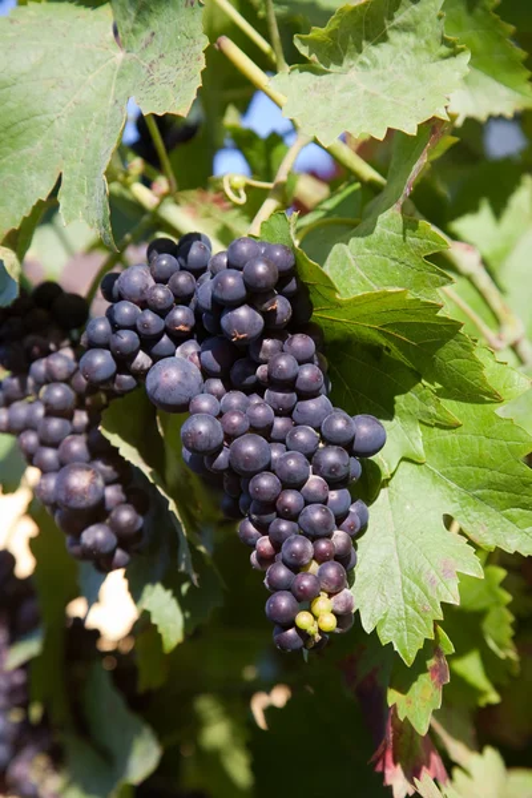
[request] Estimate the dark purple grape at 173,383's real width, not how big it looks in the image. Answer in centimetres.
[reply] 1.9 cm
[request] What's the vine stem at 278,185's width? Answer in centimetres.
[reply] 0.5 cm
